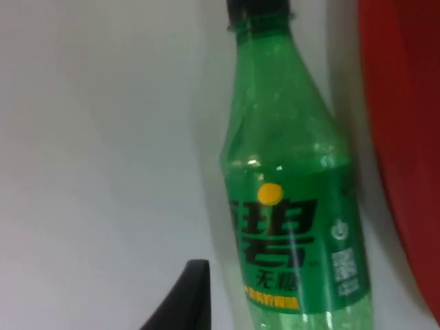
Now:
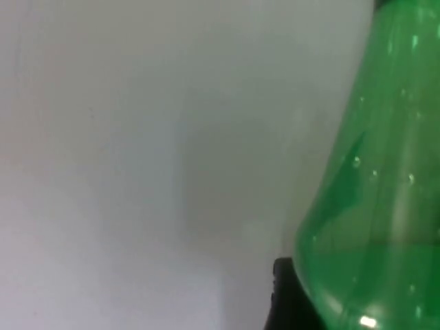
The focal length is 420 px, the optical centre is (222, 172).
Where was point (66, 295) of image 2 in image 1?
[108, 202]
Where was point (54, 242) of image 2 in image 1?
[102, 171]
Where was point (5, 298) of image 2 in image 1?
[74, 205]
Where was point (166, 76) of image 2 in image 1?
[160, 77]
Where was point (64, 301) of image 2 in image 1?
[107, 206]
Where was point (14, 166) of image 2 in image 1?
[81, 127]
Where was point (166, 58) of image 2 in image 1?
[160, 68]
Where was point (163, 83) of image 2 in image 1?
[159, 81]
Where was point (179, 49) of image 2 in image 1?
[166, 63]
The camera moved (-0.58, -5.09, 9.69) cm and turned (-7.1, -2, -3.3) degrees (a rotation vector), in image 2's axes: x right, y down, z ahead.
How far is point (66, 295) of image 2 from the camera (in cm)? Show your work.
Same point in image 1: (108, 202)
Lens distortion: small
With the camera's turn undone = (108, 202) rotated by (7.1, 2, 3.3) degrees = (124, 144)
Shift in y = 144 − 295 = -151 px
Pixels from centre = 144 − 172 = -28 px
Depth = (focal length × move down − pixels from centre × move ahead) / shift = (420 × (-5.09) − (-28) × 9.69) / (-151) = (-2137.8 − (-271.32)) / (-151) = -1866.48 / (-151) = 12.4 cm
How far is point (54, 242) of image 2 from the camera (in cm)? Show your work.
Same point in image 1: (102, 171)
Lens distortion: small
With the camera's turn undone = (102, 171) rotated by (7.1, 2, 3.3) degrees = (118, 112)
Shift in y = 112 − 242 = -130 px
Pixels from centre = 112 − 172 = -60 px
Depth = (focal length × move down − pixels from centre × move ahead) / shift = (420 × (-5.09) − (-60) × 9.69) / (-130) = (-2137.8 − (-581.4)) / (-130) = -1556.4 / (-130) = 12.0 cm
